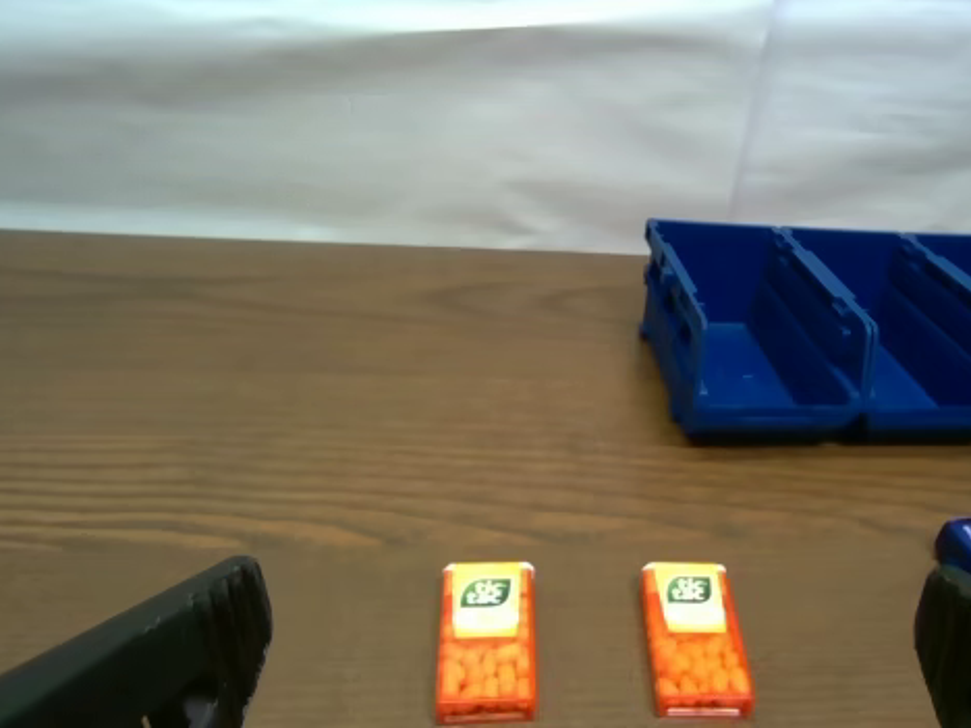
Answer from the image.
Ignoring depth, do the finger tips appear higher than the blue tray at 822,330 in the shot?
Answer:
no
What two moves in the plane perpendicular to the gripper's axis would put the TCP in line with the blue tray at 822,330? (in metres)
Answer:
0.126 metres to the right, 0.092 metres down
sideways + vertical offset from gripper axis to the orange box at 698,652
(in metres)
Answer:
0.038 metres to the right, 0.142 metres down
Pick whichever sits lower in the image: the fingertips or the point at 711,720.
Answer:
the point at 711,720
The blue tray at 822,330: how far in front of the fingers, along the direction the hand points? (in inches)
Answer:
12.0 inches
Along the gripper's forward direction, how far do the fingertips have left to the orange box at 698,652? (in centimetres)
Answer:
11.2 centimetres
